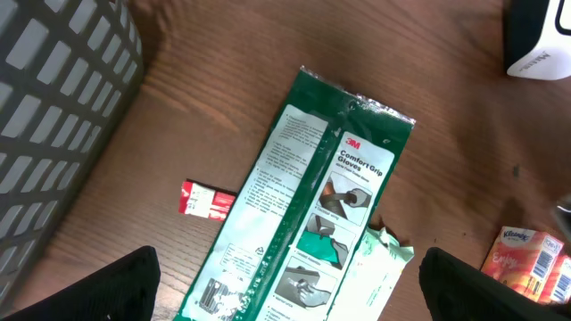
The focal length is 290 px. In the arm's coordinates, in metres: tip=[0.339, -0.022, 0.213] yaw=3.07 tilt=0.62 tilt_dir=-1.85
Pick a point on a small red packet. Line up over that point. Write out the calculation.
Small red packet: at (207, 201)
Spot straight below the gripper: (256, 224)
Gap right in the picture: about -0.052 m
Gap up in the picture: about 0.021 m
Picture right, in the arm's axes = (cos(yaw), sin(yaw)) = (cos(3.07), sin(3.07)) = (-0.997, 0.072)
Picture up, in the arm's axes = (-sin(yaw), cos(yaw)) = (-0.072, -0.997)
Move = gap right * picture right + gap up * picture up = -0.052 * (-0.997, 0.072) + 0.021 * (-0.072, -0.997) = (0.050, -0.025) m
Goal = tip + move = (0.339, -0.022) + (0.050, -0.025) = (0.389, -0.047) m
Distance to move = sqrt(0.050^2 + (-0.025)^2) = 0.056 m
Already lined up (within 0.02 m)? 0.056 >= 0.02, so no
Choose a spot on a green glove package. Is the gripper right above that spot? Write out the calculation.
Green glove package: at (272, 272)
Spot straight below the gripper: (256, 224)
Gap right in the picture: about 0.016 m
Gap up in the picture: about -0.047 m
Picture right, in the arm's axes = (cos(yaw), sin(yaw)) = (cos(3.07), sin(3.07)) = (-0.997, 0.072)
Picture up, in the arm's axes = (-sin(yaw), cos(yaw)) = (-0.072, -0.997)
Move = gap right * picture right + gap up * picture up = 0.016 * (-0.997, 0.072) + (-0.047) * (-0.072, -0.997) = (-0.013, 0.048) m
Goal = tip + move = (0.339, -0.022) + (-0.013, 0.048) = (0.326, 0.026) m
Distance to move = sqrt((-0.013)^2 + 0.048^2) = 0.050 m
Lined up (within 0.02 m)? 0.050 >= 0.02, so no
